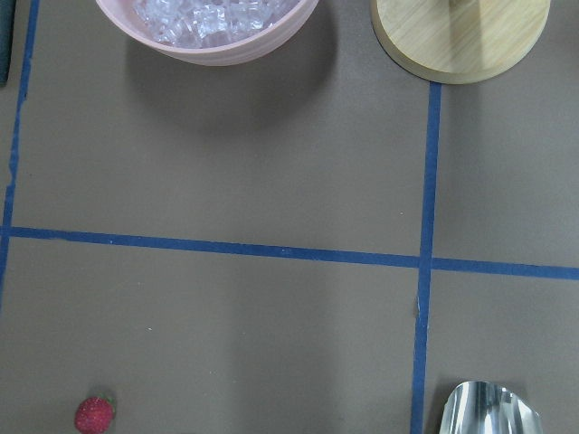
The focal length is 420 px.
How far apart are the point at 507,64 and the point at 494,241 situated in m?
0.150

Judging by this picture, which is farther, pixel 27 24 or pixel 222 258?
pixel 27 24

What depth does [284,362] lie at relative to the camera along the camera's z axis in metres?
0.368

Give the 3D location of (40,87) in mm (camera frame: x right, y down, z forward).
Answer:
(-251, -129, 418)

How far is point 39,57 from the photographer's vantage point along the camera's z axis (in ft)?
1.378

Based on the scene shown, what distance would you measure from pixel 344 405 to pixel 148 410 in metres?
0.177

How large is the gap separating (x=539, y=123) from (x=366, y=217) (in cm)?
16.5

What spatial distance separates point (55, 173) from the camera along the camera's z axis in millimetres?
409

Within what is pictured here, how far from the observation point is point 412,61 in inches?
14.19

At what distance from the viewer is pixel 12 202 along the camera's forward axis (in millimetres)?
413

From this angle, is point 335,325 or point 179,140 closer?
point 335,325

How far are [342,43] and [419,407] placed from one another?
32.4cm

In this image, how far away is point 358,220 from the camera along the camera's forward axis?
14.46 inches

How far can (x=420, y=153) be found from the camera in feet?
1.195

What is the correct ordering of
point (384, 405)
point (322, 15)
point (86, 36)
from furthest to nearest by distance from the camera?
point (86, 36)
point (322, 15)
point (384, 405)

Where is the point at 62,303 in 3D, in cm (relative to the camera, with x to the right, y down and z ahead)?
(-21.7, 8.4, 39.9)

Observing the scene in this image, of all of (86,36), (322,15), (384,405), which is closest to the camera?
(384,405)

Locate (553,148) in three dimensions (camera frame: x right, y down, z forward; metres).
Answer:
(0.220, -0.056, 0.350)

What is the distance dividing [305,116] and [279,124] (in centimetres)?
2.5

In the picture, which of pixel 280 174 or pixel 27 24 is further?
pixel 27 24

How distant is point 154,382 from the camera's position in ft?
1.253

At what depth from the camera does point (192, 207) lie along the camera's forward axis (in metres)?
0.388

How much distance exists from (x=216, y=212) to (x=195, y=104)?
104mm
